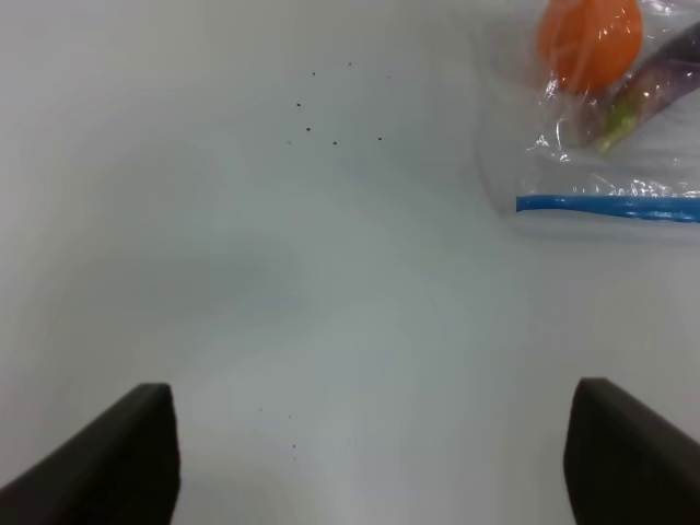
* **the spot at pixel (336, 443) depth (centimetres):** 37.6
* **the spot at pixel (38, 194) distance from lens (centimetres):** 48.3
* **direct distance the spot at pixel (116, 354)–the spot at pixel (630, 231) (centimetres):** 35.2
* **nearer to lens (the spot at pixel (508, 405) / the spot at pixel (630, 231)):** spot at pixel (508, 405)
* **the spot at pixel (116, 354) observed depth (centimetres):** 41.5
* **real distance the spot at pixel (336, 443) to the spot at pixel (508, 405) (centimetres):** 10.2
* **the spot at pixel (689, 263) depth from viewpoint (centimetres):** 44.8
